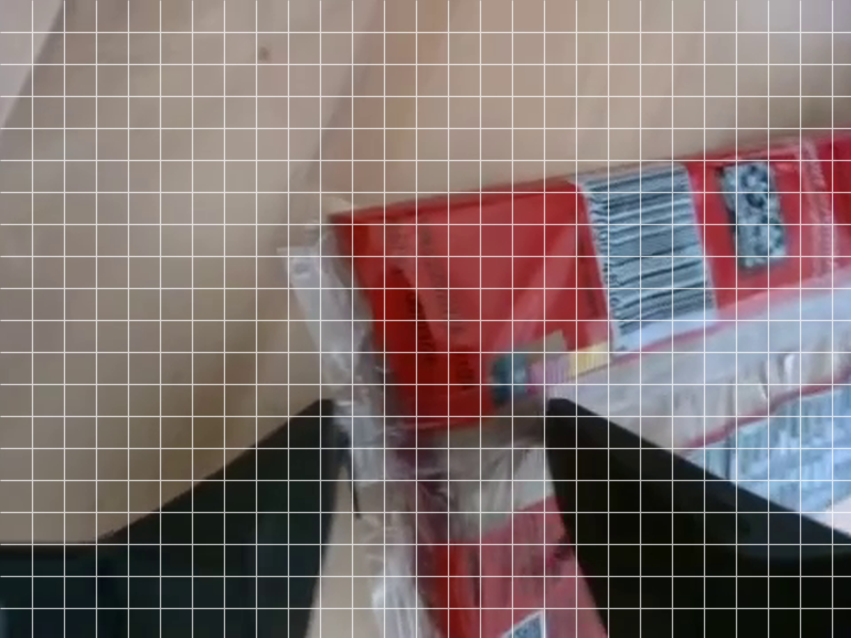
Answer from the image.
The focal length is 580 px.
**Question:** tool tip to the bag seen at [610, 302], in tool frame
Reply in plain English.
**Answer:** The move is 2.7 centimeters to the right, 2.4 centimeters up and 0.1 centimeters back.

